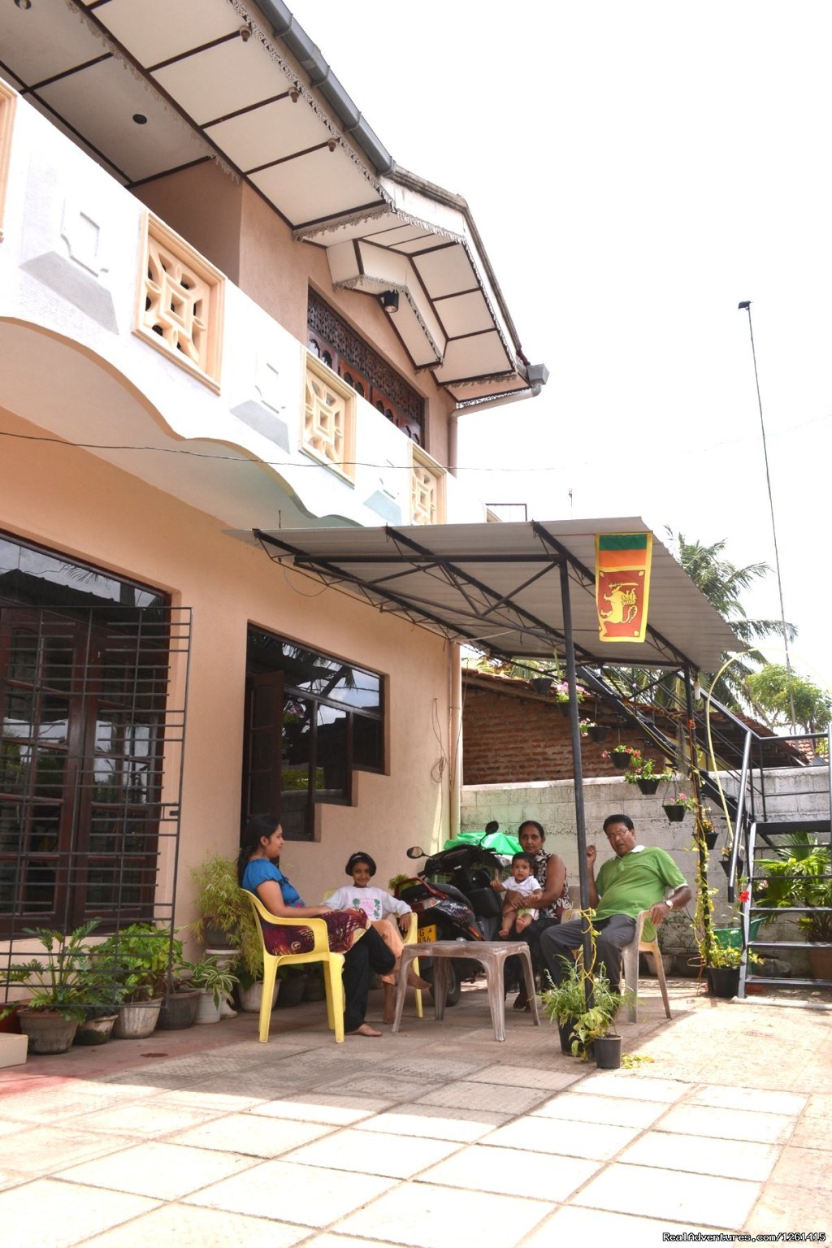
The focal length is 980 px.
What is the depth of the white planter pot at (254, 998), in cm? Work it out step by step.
Edges: (237, 994), (278, 994)
Real size ≈ 27.8 cm
Apparent size = 278 - 237 = 41 px
Distance from the camera = focal length × real size / apparent size = 980 × 27.8 / 41 = 664.5 cm
